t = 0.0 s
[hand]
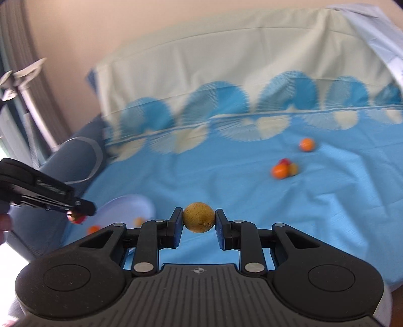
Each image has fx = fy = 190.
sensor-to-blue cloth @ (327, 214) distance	30.2 centimeters
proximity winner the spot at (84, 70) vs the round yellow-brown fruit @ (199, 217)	The round yellow-brown fruit @ (199, 217)
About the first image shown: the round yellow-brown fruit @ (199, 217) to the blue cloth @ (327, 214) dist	31.4 centimeters
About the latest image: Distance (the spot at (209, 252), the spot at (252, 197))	15.9 centimeters
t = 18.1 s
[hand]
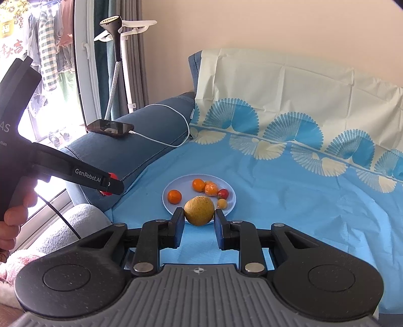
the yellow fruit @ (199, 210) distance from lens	13.0 centimeters
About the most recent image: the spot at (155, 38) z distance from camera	98.5 centimeters
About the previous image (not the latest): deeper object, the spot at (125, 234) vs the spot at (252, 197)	The spot at (252, 197)
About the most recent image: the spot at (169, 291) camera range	4.6 centimeters
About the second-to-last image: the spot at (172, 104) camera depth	70.4 centimeters
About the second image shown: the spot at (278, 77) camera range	69.0 centimeters
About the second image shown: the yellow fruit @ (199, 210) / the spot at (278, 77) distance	78.0 centimeters
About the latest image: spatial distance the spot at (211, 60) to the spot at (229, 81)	14.0 centimeters
